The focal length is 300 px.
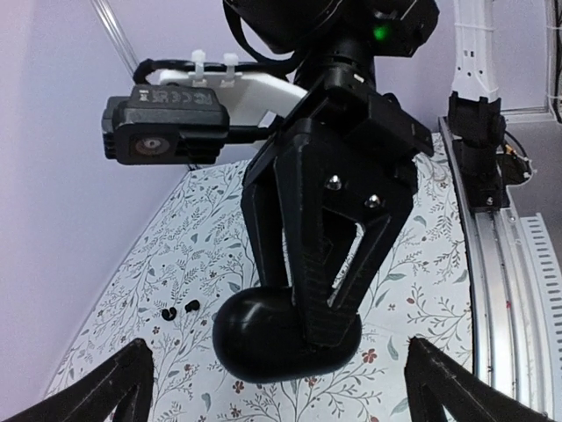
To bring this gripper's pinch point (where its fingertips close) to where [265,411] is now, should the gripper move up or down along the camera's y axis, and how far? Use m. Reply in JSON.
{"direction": "down", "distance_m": 0.189}

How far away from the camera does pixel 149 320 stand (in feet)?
1.57

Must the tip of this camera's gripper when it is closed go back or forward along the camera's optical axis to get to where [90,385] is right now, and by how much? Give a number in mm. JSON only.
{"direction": "back", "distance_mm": 35}

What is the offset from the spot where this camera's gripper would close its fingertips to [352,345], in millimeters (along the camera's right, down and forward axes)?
(31, 7, 22)

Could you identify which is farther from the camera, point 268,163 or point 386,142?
point 268,163

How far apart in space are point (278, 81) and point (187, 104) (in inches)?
1.73

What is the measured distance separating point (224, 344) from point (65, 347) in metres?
0.66

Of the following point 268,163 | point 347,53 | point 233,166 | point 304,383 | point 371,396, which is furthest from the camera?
point 233,166

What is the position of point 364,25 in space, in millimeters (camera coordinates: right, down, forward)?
(60, -125, 175)

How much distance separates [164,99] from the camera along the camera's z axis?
110 millimetres

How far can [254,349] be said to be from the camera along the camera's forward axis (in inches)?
3.98

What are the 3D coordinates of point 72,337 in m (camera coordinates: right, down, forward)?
(-0.463, 0.292, 0.521)

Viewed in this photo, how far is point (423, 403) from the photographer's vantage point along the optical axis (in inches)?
3.01

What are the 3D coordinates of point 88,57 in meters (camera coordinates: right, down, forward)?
(-0.495, -0.388, 0.605)

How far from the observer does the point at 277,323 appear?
106 mm

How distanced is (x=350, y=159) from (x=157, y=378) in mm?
436

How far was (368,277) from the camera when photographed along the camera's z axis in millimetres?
120

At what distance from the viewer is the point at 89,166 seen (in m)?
0.62

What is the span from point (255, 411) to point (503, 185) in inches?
19.48

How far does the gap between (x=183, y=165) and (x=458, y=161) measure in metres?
0.76

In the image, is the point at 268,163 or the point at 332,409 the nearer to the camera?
the point at 268,163

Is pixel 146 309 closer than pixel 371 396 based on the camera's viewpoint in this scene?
No

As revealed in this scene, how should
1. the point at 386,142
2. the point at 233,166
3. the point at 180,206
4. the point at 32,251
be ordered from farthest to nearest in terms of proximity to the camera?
the point at 233,166
the point at 180,206
the point at 32,251
the point at 386,142

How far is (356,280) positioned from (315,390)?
25.8 centimetres

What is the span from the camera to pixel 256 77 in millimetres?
127

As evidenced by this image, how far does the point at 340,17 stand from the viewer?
164 mm

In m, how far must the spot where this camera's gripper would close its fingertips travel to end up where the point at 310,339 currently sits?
0.02
